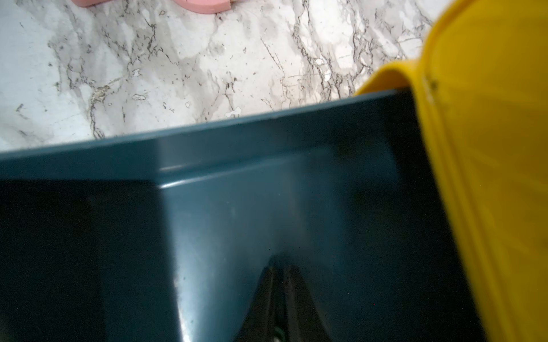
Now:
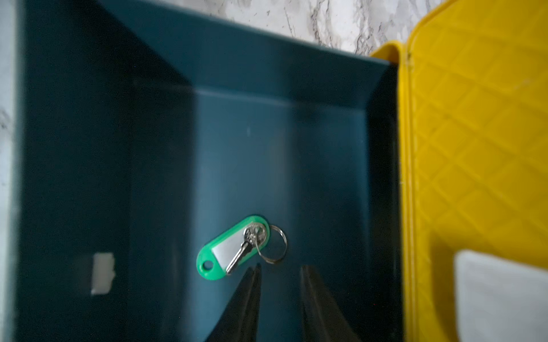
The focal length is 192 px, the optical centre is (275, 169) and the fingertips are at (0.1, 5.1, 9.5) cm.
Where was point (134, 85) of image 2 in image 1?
[90, 202]
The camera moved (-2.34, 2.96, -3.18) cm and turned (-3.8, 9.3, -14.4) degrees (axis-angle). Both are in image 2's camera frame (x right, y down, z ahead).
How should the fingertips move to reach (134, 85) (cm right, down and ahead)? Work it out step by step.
Match in image 1: (90, 202)
Lens distortion: small
With the camera's turn undone = (90, 202) rotated by (3.8, -9.3, 14.4) degrees = (17, 134)
Parallax in x = 17 - 134 = -117 px
Pixels from centre = 17 - 275 = -258 px
Depth = (focal length · move right - pixels from centre · move ahead) / parallax = (192 · (-2.34) - (-258) · (-3.18)) / (-117) = (-449.28 - 820.44) / (-117) = -1269.72 / (-117) = 10.9 cm
Right of the camera ≈ -8.0 cm
Down from the camera ≈ -4.5 cm
From the fingertips = (right, down, depth) - fingertips = (-8.0, -4.5, 10.9) - (0.1, 5.1, 9.5) = (-8.1, -9.6, 1.4) cm
Between the fingers? no
